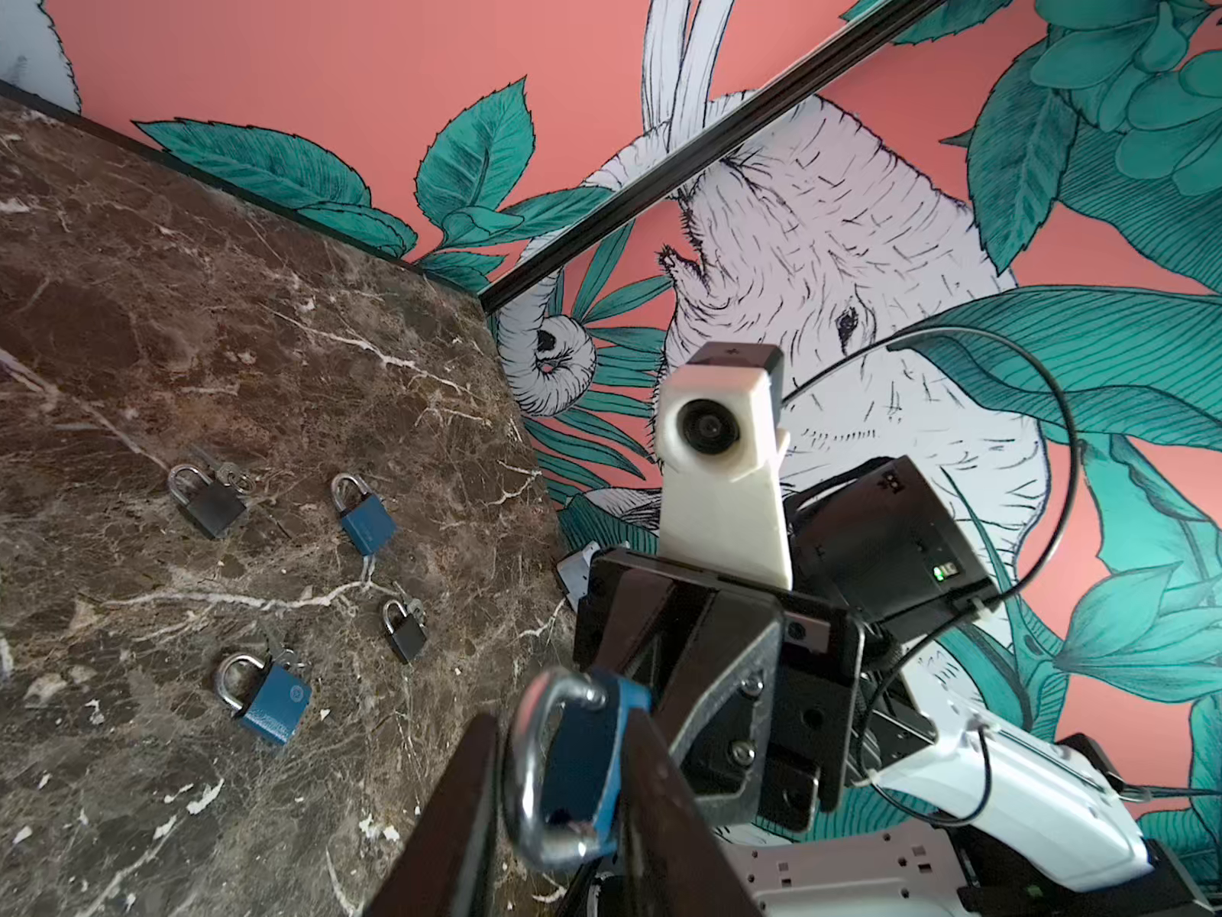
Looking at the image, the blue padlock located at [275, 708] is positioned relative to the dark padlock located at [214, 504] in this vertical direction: down.
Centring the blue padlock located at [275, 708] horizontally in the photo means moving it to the right.
